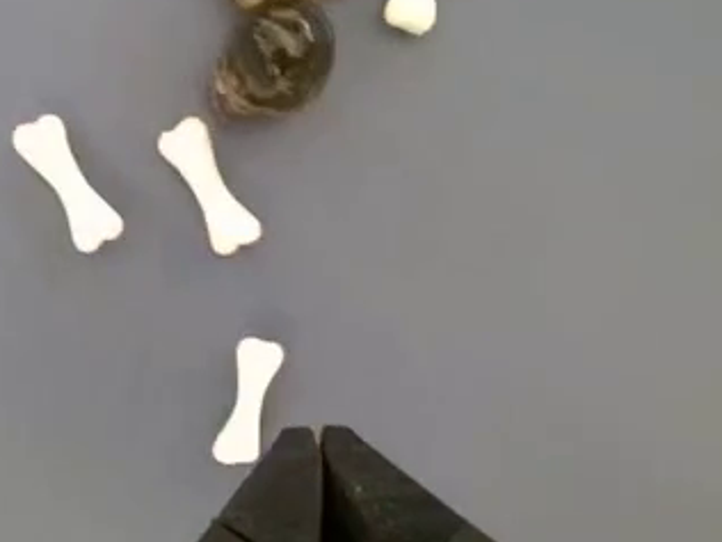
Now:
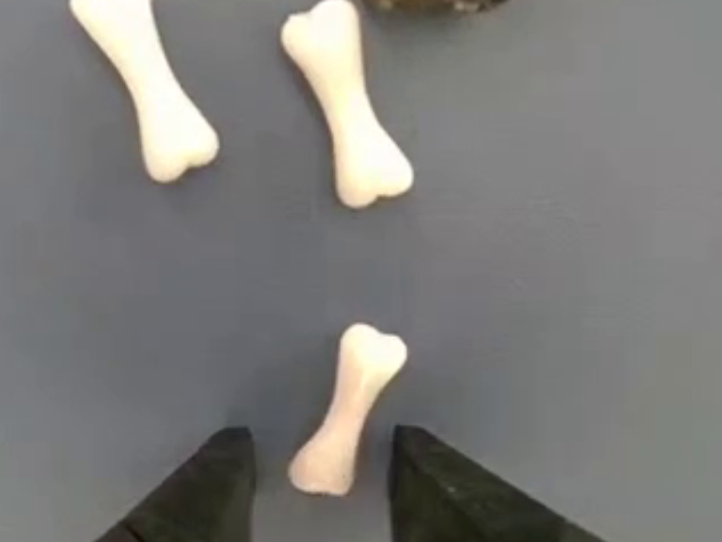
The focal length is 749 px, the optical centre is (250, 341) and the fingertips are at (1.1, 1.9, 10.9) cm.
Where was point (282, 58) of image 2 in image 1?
[161, 159]
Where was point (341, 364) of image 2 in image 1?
[240, 367]
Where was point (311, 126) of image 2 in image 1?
[187, 203]
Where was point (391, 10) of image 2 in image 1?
[228, 121]
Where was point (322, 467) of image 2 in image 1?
[235, 444]
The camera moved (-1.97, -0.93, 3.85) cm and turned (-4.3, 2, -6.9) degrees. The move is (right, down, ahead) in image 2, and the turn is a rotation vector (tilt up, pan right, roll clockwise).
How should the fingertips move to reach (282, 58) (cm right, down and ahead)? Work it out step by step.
In image 1: (161, 159)
Lens distortion: small
Without the rotation = (161, 159) rotated by (4.3, -2, 6.9) degrees = (159, 86)
Parallax in x = 159 - 282 = -123 px
Pixels from centre = 159 - 250 = -91 px
Depth = (focal length × move right - pixels from centre × move ahead) / parallax = (749 × (-1.97) - (-91) × 3.85) / (-123) = (-1475.53 - (-350.35)) / (-123) = -1125.18 / (-123) = 9.1 cm
Right of the camera = (x - centre x) × depth / focal length = (282 - 250) × 9.1 / 749 = 0.4 cm
Down from the camera = (y - centre y) × depth / focal length = (58 - 341) × 9.1 / 749 = -3.4 cm
Offset = (right, down, depth) - fingertips = (0.4, -3.4, 9.1) - (1.1, 1.9, 10.9) = (-0.7, -5.3, -1.8) cm
Between the fingers? no
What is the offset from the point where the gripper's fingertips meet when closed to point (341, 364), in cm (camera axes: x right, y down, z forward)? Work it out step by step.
In image 1: (240, 367)
Lens distortion: small
Without the rotation = (240, 367) rotated by (4.3, -2, 6.9) degrees = (214, 308)
Parallax in x = 214 - 341 = -127 px
Pixels from centre = 214 - 250 = -36 px
Depth = (focal length × move right - pixels from centre × move ahead) / parallax = (749 × (-1.97) - (-36) × 3.85) / (-127) = (-1475.53 - (-138.6)) / (-127) = -1336.93 / (-127) = 10.5 cm
Right of the camera = (x - centre x) × depth / focal length = (341 - 250) × 10.5 / 749 = 1.3 cm
Down from the camera = (y - centre y) × depth / focal length = (364 - 341) × 10.5 / 749 = 0.3 cm
Offset = (right, down, depth) - fingertips = (1.3, 0.3, 10.5) - (1.1, 1.9, 10.9) = (0.2, -1.6, -0.4) cm
Between the fingers? maybe
